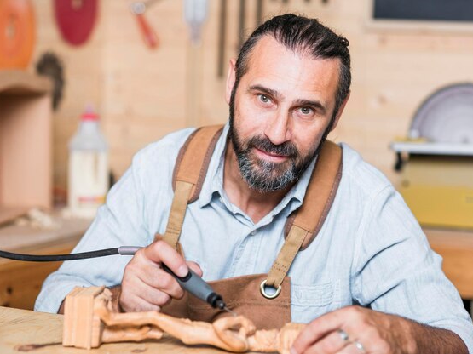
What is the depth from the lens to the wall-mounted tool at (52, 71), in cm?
291.2
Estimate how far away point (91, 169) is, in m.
2.50
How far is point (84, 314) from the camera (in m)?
1.03
